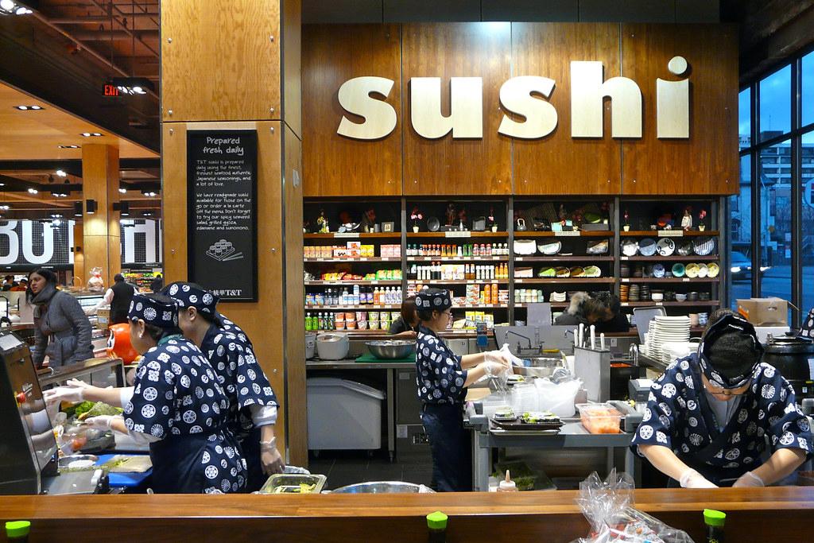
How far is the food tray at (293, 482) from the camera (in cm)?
232.8
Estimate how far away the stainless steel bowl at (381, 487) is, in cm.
216.6
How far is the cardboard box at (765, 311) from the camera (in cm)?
509.4
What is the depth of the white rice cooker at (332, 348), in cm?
600.4
